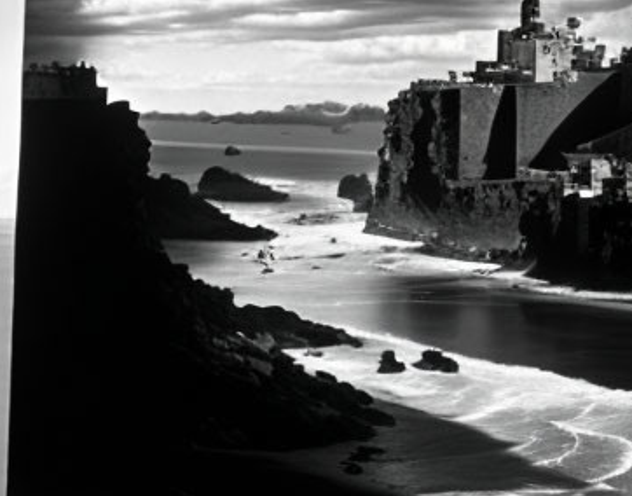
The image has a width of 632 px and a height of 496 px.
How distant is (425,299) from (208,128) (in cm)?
67

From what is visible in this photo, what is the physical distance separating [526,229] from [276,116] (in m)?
0.65

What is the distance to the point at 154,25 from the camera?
4.29m

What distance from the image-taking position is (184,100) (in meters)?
4.25

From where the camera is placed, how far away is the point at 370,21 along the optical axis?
4000mm

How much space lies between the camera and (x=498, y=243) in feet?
12.8

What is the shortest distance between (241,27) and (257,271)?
57 cm

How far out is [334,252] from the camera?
4095 mm

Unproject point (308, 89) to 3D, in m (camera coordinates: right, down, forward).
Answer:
(-0.02, -0.36, 4.10)

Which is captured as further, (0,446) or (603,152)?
(0,446)

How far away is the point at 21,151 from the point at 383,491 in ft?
4.07

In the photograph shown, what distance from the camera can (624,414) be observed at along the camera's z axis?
12.2ft

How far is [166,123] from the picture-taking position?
14.0 feet

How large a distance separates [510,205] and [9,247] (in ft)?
4.75

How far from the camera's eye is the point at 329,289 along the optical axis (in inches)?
161

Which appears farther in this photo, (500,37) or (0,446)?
(0,446)

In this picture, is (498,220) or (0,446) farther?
(0,446)

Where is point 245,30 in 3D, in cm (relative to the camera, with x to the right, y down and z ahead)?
(-16, -51, 419)

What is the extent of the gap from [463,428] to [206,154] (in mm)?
886

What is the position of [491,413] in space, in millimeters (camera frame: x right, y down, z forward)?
(370, 347, 3875)

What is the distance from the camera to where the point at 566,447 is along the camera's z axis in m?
3.79
